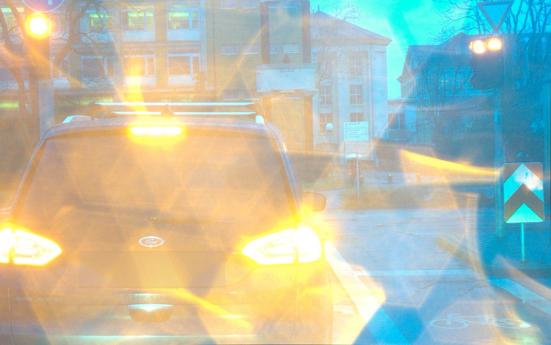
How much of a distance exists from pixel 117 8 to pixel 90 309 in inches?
339

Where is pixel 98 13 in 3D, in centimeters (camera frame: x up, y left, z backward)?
(200, 226, -1272)

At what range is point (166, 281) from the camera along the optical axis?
472cm

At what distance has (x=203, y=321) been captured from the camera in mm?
4676

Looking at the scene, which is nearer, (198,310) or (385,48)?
(198,310)

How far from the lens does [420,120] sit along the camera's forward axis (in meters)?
12.7

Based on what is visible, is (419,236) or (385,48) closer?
(419,236)

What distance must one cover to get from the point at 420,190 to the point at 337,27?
4.11 meters

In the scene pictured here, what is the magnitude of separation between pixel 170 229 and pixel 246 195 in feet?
1.32

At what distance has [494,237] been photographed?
491 inches

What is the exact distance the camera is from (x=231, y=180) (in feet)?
15.7

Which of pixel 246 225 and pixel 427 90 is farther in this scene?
pixel 427 90

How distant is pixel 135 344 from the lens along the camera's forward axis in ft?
15.3

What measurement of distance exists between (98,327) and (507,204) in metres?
8.71

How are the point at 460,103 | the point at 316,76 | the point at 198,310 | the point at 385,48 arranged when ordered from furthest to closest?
the point at 316,76
the point at 385,48
the point at 460,103
the point at 198,310

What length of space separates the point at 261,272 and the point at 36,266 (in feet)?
3.54

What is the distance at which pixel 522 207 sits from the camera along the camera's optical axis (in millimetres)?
12378

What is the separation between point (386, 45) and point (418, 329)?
5.18 meters

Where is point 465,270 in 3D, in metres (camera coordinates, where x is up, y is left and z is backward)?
(-1.29, -2.44, -12.51)

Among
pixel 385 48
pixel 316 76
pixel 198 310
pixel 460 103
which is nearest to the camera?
pixel 198 310

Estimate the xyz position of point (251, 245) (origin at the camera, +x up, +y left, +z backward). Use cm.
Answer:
(-37, 11, -476)

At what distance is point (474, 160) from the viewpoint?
41.2 ft

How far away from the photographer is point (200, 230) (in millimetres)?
4759
